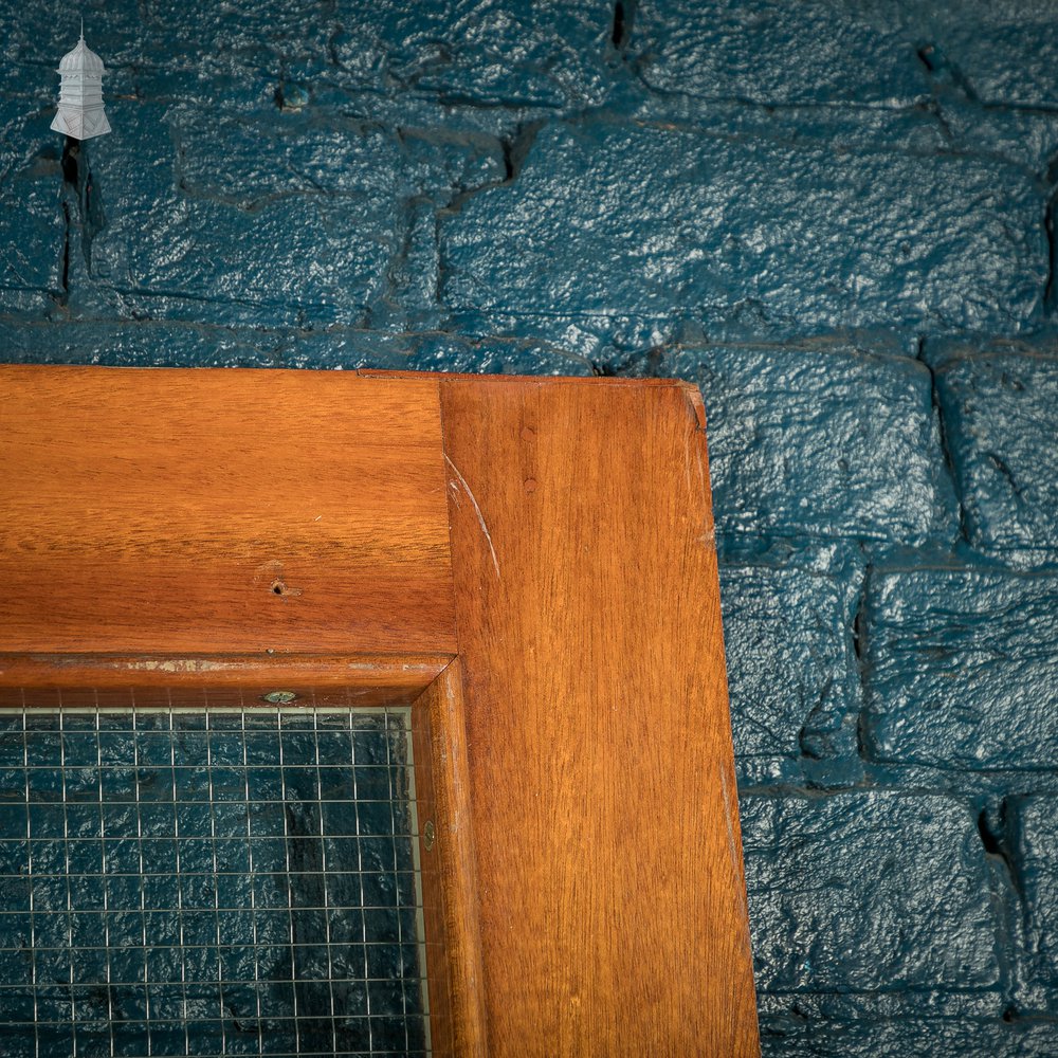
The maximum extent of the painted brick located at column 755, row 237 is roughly 220 millimeters.
